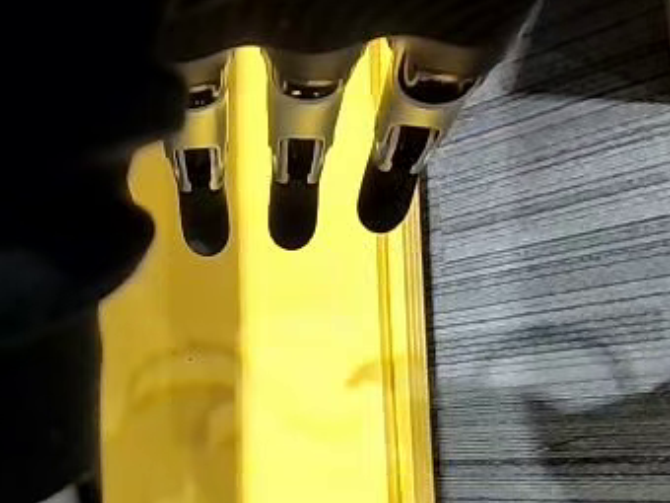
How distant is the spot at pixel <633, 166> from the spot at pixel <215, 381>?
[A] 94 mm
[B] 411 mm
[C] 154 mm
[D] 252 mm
[B]
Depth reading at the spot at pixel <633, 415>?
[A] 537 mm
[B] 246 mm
[A]
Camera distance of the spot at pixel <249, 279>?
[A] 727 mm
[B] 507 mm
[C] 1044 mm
[B]
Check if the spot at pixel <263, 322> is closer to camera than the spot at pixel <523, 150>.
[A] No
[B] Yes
[B]
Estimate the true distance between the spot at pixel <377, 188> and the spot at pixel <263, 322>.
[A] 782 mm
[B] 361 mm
[B]
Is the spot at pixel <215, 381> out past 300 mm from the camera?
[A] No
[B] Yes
[B]
